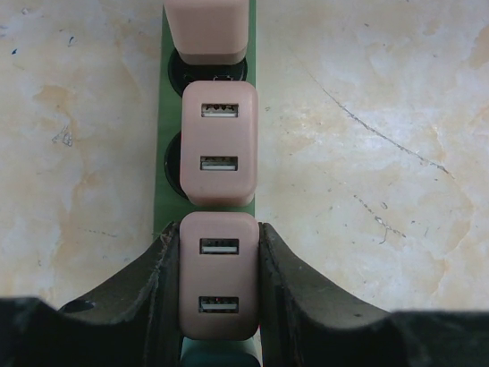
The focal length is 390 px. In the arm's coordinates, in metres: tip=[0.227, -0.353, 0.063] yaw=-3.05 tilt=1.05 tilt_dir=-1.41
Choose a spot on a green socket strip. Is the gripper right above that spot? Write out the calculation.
Green socket strip: at (173, 206)
Going straight down, the gripper lands at: (220, 233)
Gap right in the image ~ -0.022 m
Gap up in the image ~ 0.013 m
Image right, in the arm's axes = (cos(yaw), sin(yaw)) = (cos(-3.05), sin(-3.05)) = (-0.996, -0.091)
Image up, in the arm's axes = (-sin(yaw), cos(yaw)) = (0.091, -0.996)
Move = gap right * image right + gap up * image up = -0.022 * (-0.996, -0.091) + 0.013 * (0.091, -0.996) = (0.023, -0.011) m
New position = tip + move = (0.227, -0.353) + (0.023, -0.011) = (0.250, -0.364) m
Length of the move = sqrt(0.023**2 + (-0.011)**2) = 0.025 m
Lined up (within 0.02 m)? 0.025 >= 0.02, so no
